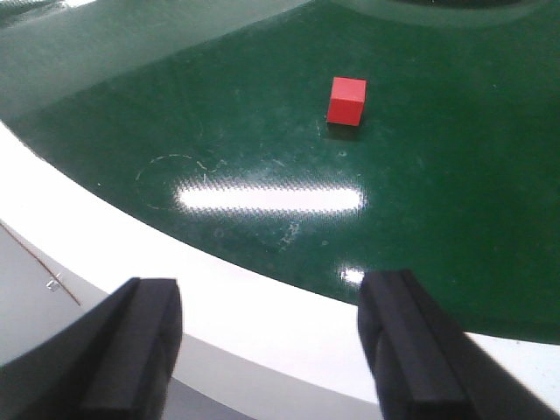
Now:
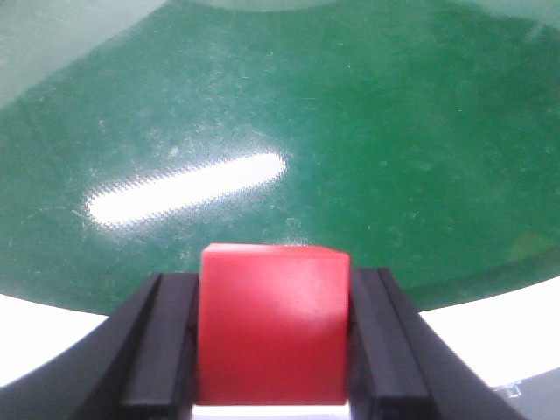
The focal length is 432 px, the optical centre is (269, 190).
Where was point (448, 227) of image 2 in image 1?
out of view
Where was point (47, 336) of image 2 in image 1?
[158, 261]
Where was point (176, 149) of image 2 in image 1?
[302, 128]
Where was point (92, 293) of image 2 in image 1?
[200, 239]
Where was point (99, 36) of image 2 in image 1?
[249, 17]
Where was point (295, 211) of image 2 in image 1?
[414, 212]
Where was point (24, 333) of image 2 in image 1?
[138, 253]
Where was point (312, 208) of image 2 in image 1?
[433, 214]
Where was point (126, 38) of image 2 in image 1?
[273, 23]
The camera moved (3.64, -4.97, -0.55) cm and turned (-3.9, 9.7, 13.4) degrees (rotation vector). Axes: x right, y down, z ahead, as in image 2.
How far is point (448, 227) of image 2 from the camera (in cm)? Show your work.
In image 1: out of view, so can't triangulate
Estimated depth ≈ 40.3 cm
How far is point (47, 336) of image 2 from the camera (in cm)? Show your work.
In image 1: (158, 261)
Lens distortion: small
Corrected for the turn = (158, 261) rotated by (3.9, -9.7, -13.4) degrees = (96, 268)
Shift in y = 268 - 336 = -68 px
Pixels from centre = 268 - 190 = 78 px
Depth = (focal length × move down - pixels from centre × move ahead) / shift = (432 × (-4.97) - 78 × (-0.55)) / (-68) = (-2147.04 - (-42.9)) / (-68) = -2104.14 / (-68) = 30.9 cm
